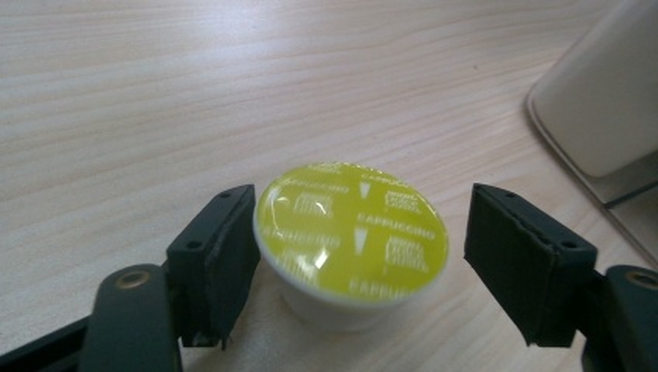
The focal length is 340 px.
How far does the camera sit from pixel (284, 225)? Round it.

9 centimetres

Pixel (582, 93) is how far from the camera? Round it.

17 centimetres

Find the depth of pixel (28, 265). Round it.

10 centimetres

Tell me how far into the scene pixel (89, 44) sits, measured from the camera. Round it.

14 centimetres

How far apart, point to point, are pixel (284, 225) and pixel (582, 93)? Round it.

17 centimetres

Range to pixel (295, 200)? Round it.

10 centimetres

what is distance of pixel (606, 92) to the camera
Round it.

16 centimetres

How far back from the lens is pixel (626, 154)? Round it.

16 centimetres

